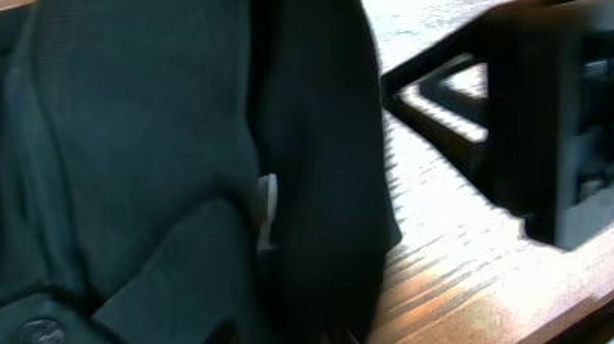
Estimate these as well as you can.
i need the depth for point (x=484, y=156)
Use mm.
Approx. 157 millimeters.
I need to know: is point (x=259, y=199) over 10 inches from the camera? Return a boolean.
False
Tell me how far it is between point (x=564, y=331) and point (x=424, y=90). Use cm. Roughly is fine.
Approx. 28 centimeters.
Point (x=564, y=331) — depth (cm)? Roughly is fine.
Approx. 40 centimeters.
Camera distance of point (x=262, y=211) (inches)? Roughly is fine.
Approx. 9 inches.
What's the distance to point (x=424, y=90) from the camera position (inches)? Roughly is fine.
Approx. 9 inches.
